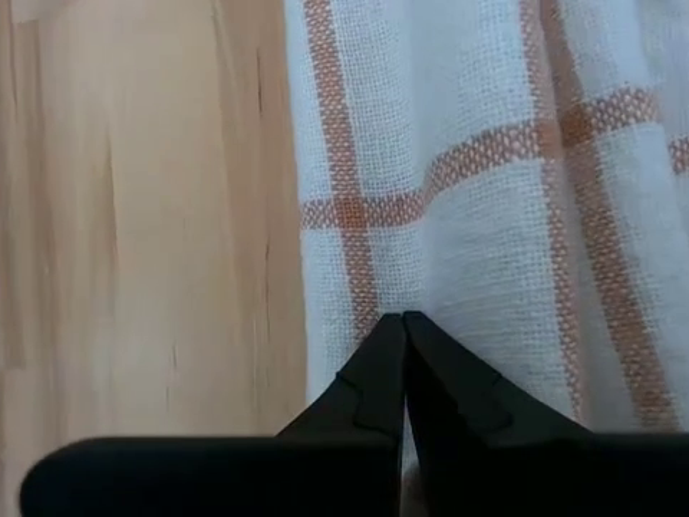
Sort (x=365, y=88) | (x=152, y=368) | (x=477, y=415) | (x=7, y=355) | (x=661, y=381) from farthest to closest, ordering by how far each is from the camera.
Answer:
(x=7, y=355)
(x=152, y=368)
(x=365, y=88)
(x=661, y=381)
(x=477, y=415)

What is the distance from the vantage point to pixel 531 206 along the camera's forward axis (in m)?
0.092

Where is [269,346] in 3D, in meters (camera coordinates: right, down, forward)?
(-0.020, 0.024, 0.126)

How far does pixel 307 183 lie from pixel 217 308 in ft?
0.146

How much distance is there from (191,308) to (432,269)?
7.1 cm

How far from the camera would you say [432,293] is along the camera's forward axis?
0.351ft

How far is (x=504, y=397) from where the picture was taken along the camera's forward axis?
66mm

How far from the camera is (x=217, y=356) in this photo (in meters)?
0.132

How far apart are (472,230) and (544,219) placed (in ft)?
0.048

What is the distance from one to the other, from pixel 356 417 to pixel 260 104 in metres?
0.095

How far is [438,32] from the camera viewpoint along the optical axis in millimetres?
106

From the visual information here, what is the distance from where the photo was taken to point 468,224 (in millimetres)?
99

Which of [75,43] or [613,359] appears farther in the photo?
[75,43]

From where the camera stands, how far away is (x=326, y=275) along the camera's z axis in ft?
0.380

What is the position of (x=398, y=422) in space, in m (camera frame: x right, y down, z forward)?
(0.007, 0.021, 0.060)

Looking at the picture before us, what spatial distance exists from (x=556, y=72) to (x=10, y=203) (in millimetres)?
176

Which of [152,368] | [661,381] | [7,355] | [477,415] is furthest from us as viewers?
[7,355]

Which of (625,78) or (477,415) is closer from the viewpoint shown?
(477,415)

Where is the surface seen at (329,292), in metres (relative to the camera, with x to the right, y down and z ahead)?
(-0.004, 0.008, 0.115)

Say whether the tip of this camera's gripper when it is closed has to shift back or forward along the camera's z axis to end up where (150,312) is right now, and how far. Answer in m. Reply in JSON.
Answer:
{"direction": "forward", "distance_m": 0.033}

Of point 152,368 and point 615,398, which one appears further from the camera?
point 152,368

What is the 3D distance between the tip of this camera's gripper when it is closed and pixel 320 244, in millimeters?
32

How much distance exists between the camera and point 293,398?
123 millimetres

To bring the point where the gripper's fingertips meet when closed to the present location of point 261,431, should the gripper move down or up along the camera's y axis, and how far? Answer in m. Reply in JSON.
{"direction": "down", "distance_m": 0.028}

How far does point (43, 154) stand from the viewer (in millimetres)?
160

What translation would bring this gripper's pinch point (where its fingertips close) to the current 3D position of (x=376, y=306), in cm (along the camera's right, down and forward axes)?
(-0.7, -0.7, 0.3)

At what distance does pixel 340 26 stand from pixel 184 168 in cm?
6.0
